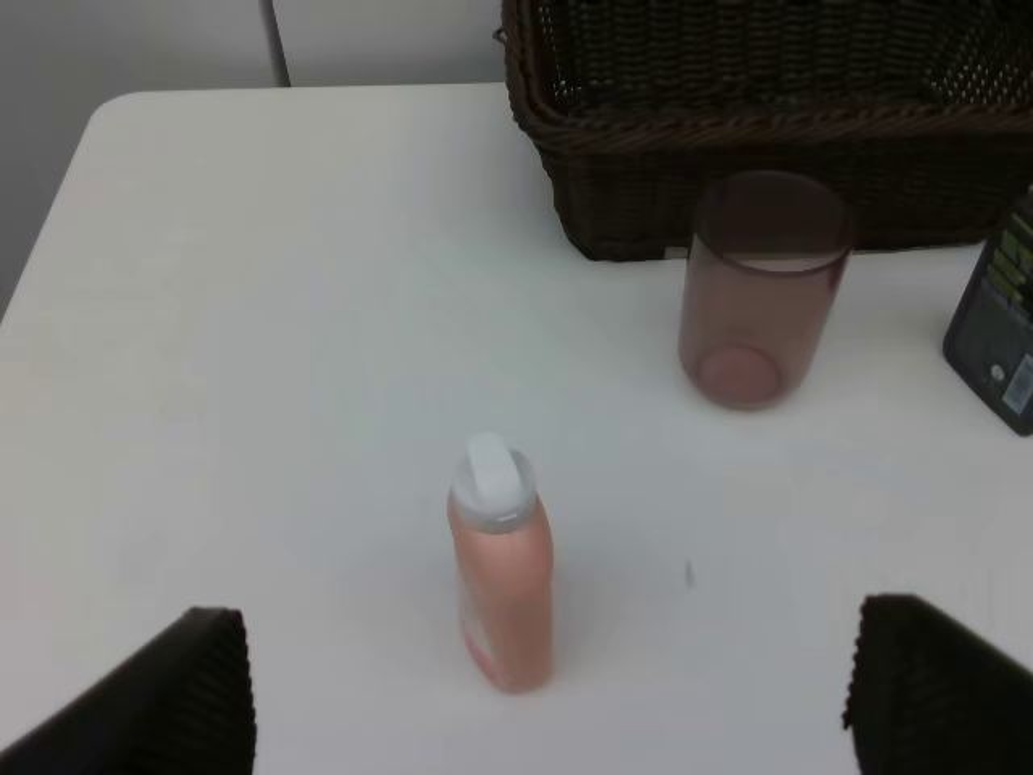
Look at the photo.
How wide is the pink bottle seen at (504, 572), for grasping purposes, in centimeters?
3.4

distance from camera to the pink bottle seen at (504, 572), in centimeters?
31.9

